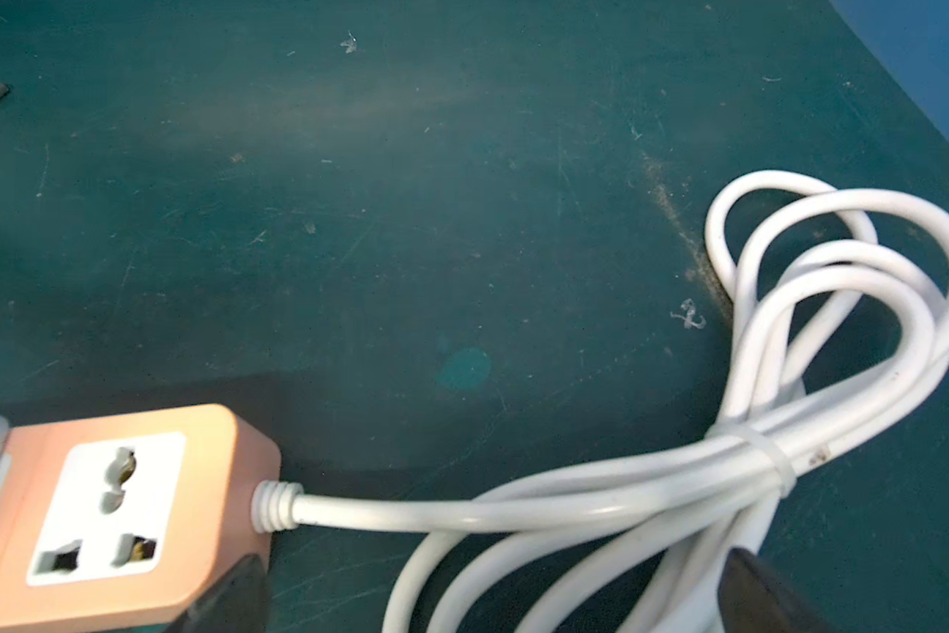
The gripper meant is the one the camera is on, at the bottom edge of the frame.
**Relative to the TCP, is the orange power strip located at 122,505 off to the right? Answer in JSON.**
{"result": false}

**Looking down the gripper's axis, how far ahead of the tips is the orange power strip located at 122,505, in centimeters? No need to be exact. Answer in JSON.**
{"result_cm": 4}

